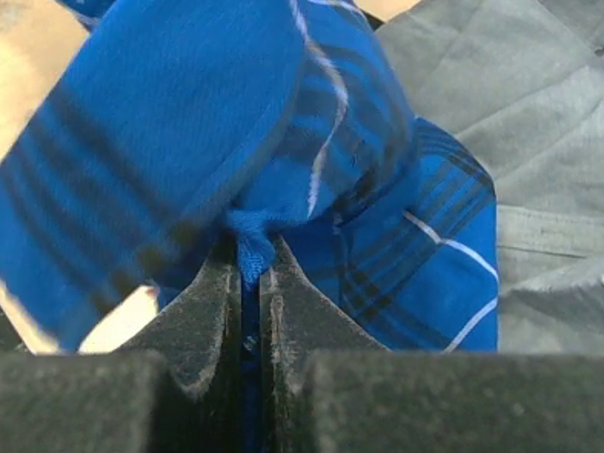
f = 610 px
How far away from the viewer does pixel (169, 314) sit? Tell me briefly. Pixel (169, 314) appears at a camera distance of 9.3 centimeters.
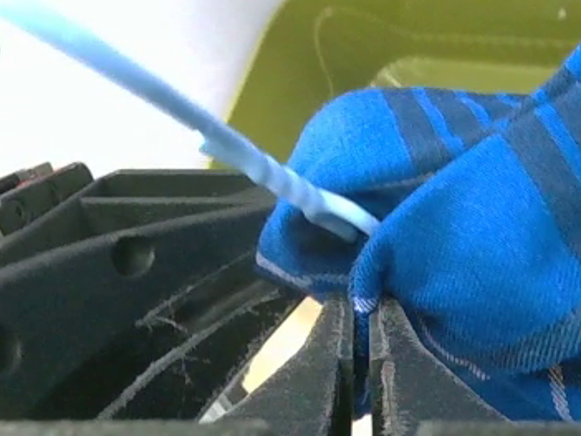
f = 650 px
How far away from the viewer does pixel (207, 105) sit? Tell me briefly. Pixel (207, 105) appears at a camera distance of 67.4 centimeters.
